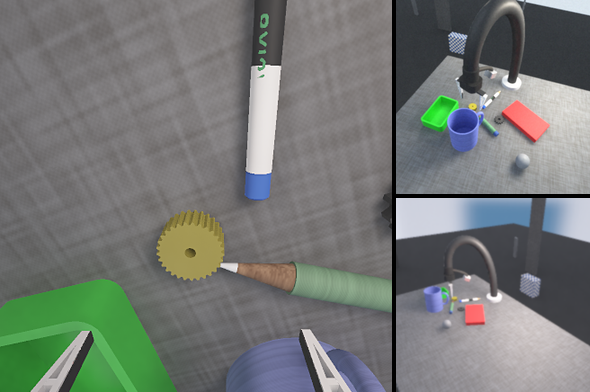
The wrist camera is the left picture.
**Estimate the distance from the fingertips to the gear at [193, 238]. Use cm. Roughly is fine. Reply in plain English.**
4 cm, roughly.

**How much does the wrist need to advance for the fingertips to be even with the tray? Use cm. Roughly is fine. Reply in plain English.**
I'd say 4 cm.

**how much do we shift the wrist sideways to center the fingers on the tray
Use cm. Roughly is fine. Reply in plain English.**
Best guess: 7 cm left.

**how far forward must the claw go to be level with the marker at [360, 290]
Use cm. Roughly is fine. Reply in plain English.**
3 cm more.

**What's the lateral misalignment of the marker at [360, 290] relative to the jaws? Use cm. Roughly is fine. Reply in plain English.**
8 cm right, roughly.

